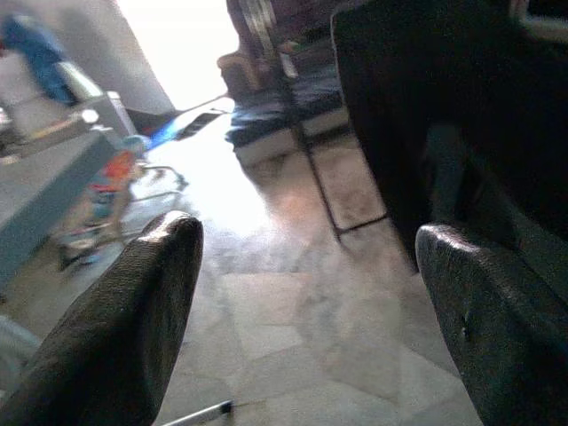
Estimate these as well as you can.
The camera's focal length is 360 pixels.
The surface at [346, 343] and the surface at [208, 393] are 38.7 cm apart.
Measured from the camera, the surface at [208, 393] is 94.3 cm away.
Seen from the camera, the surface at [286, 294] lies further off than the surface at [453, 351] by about 104.7 cm.
